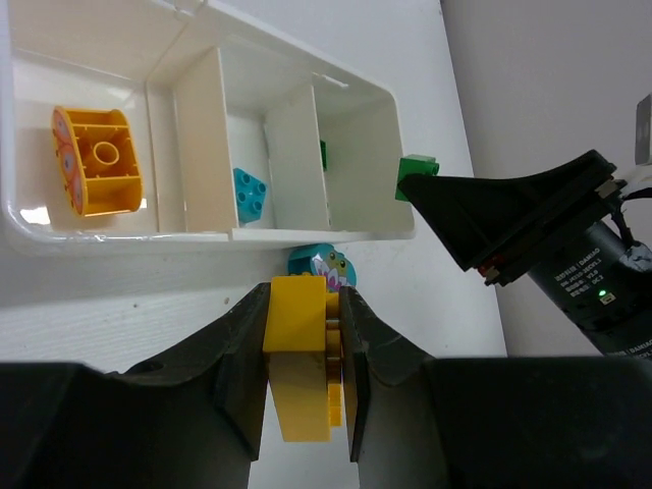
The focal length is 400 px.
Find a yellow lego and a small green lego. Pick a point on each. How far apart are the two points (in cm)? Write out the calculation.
Yellow lego: pixel (94, 143), depth ≈ 22.6 cm
Small green lego: pixel (413, 163), depth ≈ 28.3 cm
Difference across the image ≈ 19.4 cm
Depth difference = 28.3 - 22.6 = 5.7 cm
Straight-line distance = sqrt(difference across the image^2 + depth difference^2) = sqrt(19.4^2 + 5.7^2) = 20.2 cm
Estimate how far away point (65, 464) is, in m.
0.03
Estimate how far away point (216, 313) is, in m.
0.30
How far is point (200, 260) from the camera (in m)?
0.30
